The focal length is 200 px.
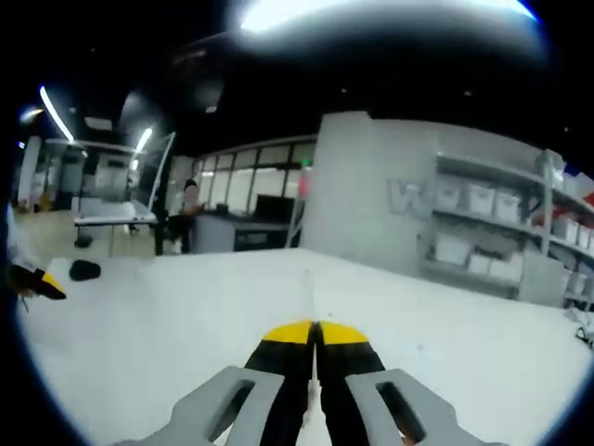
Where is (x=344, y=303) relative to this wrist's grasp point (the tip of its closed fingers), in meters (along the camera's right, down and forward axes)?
(0.082, 0.135, 0.356)

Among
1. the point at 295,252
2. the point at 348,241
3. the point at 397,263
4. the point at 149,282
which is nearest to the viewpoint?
the point at 149,282

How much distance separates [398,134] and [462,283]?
206.3 centimetres

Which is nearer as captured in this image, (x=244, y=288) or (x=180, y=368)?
(x=180, y=368)

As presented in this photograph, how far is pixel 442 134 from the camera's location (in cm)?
193.0

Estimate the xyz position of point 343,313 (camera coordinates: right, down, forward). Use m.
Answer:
(0.081, 0.193, 0.425)

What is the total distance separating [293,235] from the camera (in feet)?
9.523

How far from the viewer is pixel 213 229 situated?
2.244 meters

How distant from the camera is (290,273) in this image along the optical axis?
67.2cm

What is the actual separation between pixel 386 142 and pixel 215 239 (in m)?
2.565

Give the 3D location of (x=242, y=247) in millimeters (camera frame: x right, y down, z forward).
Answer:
(-775, 201, 2204)

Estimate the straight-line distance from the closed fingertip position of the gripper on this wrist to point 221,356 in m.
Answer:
0.204

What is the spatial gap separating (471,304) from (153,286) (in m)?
0.986

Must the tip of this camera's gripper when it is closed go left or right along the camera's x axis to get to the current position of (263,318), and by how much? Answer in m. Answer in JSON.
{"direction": "left", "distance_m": 0.102}

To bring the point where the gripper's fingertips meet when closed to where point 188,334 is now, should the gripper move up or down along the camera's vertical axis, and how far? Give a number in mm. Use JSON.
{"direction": "down", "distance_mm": 111}

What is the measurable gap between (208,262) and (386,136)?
267.1cm

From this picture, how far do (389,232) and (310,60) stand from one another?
8.320 feet

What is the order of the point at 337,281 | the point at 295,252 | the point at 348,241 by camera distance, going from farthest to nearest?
the point at 348,241 → the point at 295,252 → the point at 337,281

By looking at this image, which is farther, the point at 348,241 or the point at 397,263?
the point at 348,241

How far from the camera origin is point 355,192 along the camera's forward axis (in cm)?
258.1

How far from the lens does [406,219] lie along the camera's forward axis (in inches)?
85.76

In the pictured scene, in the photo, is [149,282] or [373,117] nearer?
[149,282]

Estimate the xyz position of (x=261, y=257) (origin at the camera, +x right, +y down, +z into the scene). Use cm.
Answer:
(-20.3, 11.7, 81.6)

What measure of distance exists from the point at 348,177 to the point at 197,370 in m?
2.726

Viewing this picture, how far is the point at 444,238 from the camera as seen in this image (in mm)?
1762

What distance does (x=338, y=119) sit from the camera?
2.760 metres

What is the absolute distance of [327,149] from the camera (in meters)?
2.844
